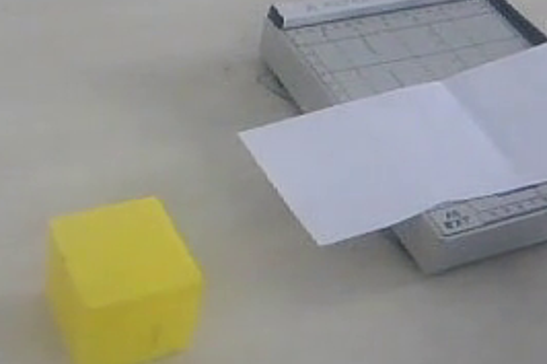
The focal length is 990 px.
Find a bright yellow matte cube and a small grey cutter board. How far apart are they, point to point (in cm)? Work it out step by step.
Bright yellow matte cube: at (122, 268), depth: about 48.4 cm
Small grey cutter board: at (338, 50), depth: about 67.1 cm
Difference in the image plane: about 19.3 cm
Depth difference = 67.1 - 48.4 = 18.7 cm
Distance = sqrt(difference in the image plane^2 + depth difference^2) = sqrt(19.3^2 + 18.7^2) = 26.9 cm
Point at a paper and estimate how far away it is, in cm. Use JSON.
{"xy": [519, 122], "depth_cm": 64.9}
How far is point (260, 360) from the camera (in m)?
0.535
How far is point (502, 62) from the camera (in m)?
0.690
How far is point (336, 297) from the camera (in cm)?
57.4
